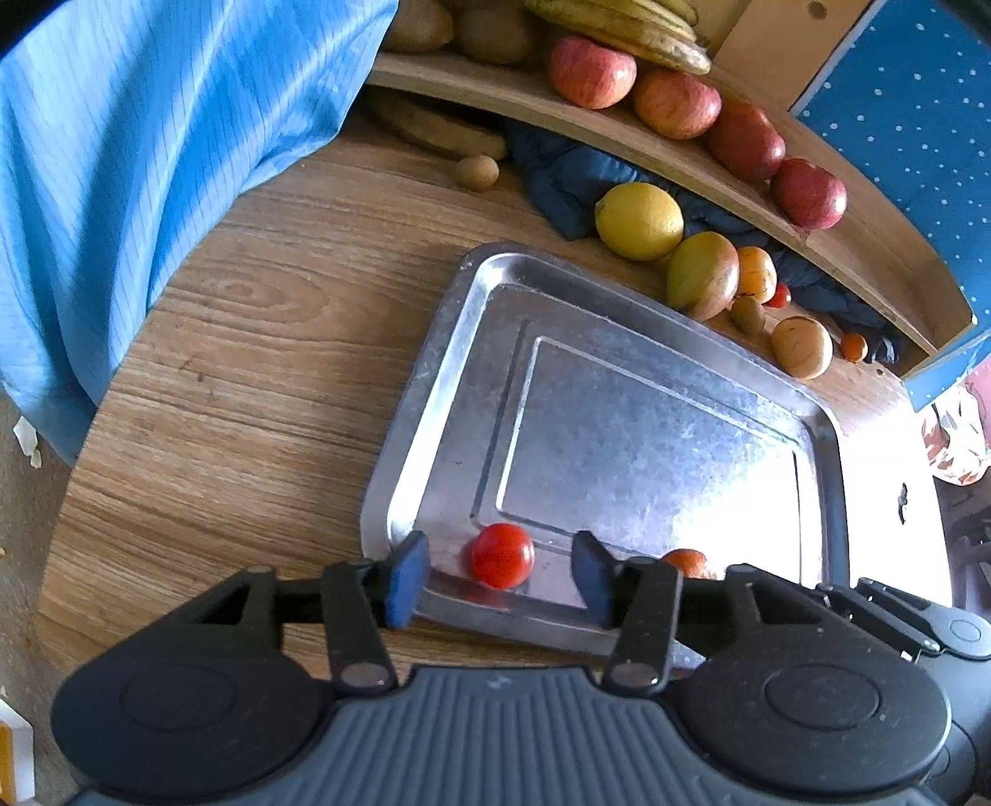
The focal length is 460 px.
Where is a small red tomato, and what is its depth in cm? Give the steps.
Position in the image: (500, 555)
Edge pixels: (470, 554), (533, 558)
Size in the image = sqrt((533 - 470)^2 + (558 - 554)^2) = 63 px
Real size: about 2.4 cm
Depth = focal length * real size / size in the image = 460 * 2.4 / 63 = 17.5 cm
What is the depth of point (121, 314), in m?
0.155
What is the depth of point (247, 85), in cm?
16.2
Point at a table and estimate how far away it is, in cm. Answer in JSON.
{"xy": [260, 346], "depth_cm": 19.3}
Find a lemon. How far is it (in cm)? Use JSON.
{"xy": [639, 221], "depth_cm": 26.5}
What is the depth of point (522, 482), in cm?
20.4
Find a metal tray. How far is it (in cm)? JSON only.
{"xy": [433, 385], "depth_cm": 19.4}
